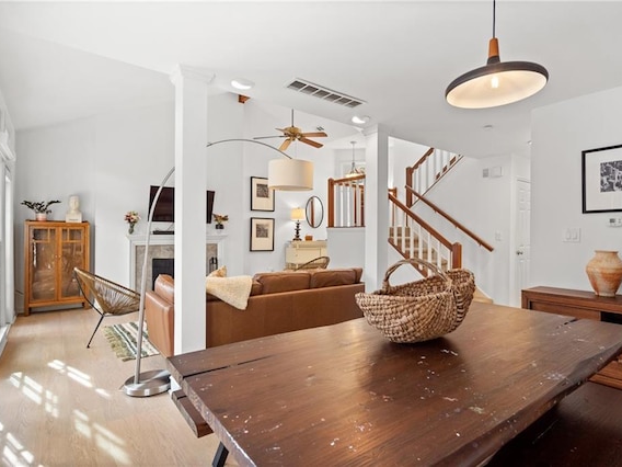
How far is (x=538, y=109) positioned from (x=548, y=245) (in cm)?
128

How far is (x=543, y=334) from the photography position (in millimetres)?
1339

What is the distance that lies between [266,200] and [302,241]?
3.91ft

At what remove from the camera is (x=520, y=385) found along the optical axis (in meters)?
0.90

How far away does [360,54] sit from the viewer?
2395 millimetres

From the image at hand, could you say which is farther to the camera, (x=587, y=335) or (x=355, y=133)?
(x=355, y=133)

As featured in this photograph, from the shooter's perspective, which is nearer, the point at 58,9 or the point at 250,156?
the point at 58,9

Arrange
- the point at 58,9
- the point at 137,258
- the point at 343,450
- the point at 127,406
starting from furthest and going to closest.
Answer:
the point at 137,258, the point at 127,406, the point at 58,9, the point at 343,450

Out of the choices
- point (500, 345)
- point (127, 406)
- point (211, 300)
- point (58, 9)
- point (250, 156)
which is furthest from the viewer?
point (250, 156)

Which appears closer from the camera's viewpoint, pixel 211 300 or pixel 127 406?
pixel 127 406

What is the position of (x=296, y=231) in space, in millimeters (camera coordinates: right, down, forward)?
(-330, -40, 8147)

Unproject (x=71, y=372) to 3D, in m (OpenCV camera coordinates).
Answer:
(-2.00, 1.16, 3.06)

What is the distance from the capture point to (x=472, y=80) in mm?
1548

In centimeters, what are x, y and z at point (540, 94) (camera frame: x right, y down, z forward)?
(195, -118, 303)

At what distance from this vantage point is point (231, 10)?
6.36ft

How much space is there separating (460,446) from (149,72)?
5195mm

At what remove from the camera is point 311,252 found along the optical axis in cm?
790

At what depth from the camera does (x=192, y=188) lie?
103 inches

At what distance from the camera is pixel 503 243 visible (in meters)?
5.17

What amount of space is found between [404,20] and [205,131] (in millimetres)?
1530

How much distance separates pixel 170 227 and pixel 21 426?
4297 mm

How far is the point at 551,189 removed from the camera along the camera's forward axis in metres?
3.28

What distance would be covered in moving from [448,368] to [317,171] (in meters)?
8.03
